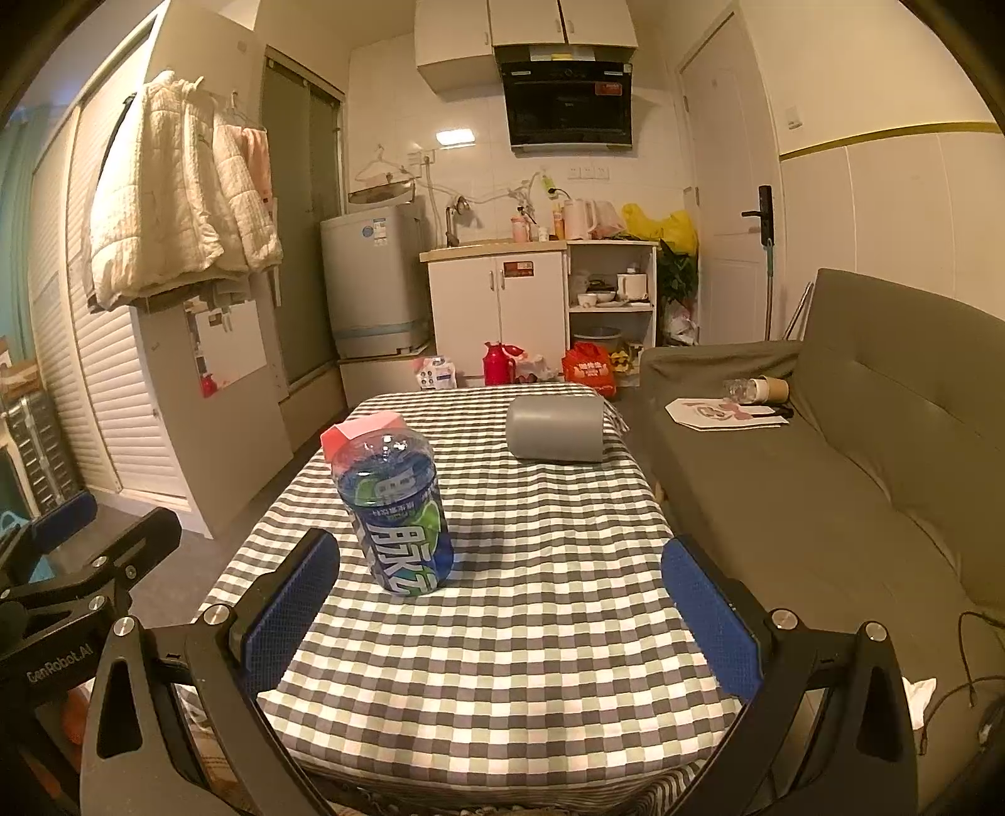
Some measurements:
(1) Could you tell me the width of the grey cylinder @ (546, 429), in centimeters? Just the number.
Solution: 7.0
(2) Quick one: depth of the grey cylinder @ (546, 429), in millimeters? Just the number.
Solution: 401
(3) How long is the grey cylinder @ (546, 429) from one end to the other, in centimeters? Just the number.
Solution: 10.1
